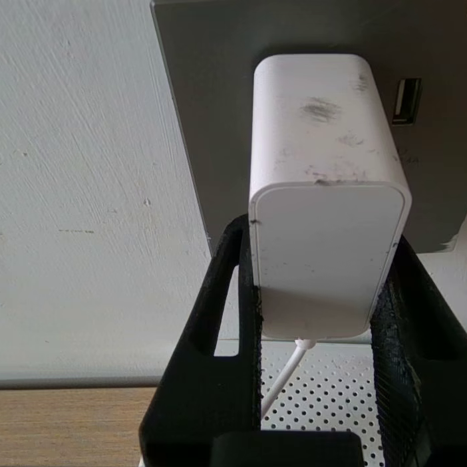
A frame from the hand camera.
Ignore everything else; how wide is the white adapter in millimeters? Return JSON.

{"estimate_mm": 31}

how far apart the dark grey wall socket @ x=442, y=47 and the white adapter @ x=330, y=197
(Unit: millimeters) Return JSON.

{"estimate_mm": 59}

I need to know which is nearer the camera, the white adapter or the dark grey wall socket. Return JSON.

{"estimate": "white adapter"}

How long is the white adapter, as best you can tell in millimeters? Return JSON.

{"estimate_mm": 74}

